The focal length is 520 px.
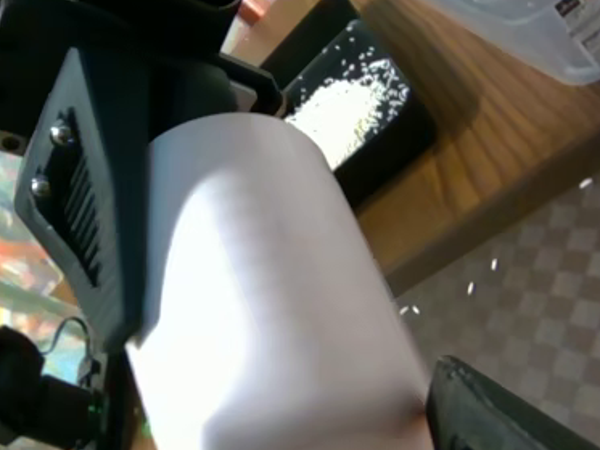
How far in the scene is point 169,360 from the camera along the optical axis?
0.106m

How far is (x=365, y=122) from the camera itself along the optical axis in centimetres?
46.2

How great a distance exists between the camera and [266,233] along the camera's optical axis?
116 mm

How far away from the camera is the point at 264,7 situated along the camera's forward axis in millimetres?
832

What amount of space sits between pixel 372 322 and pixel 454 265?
0.228 metres

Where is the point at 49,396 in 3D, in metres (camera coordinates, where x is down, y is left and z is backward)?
(0.170, 0.247, -0.487)

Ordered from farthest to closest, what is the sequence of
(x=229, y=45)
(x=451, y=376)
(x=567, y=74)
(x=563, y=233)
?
(x=229, y=45)
(x=567, y=74)
(x=563, y=233)
(x=451, y=376)

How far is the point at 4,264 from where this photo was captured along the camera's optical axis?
41.53 inches

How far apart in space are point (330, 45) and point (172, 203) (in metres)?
0.500

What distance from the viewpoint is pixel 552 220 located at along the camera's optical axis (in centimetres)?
29.7

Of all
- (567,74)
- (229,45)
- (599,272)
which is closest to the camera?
(599,272)

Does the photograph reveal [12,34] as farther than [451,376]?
Yes

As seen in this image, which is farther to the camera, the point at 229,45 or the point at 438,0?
the point at 229,45

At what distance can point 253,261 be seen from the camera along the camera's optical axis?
112mm

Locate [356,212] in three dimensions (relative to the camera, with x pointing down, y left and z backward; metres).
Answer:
(-0.010, -0.042, -0.421)

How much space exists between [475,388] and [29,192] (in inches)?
5.13

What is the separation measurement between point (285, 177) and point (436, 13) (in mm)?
408

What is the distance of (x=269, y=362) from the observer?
0.099 metres

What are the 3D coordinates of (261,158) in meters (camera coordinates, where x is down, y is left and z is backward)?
(-0.016, 0.010, -0.129)

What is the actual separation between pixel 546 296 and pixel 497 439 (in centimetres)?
21.7

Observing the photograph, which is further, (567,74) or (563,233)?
(567,74)

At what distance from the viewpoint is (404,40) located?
0.492 m

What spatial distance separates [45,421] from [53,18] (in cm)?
46.3
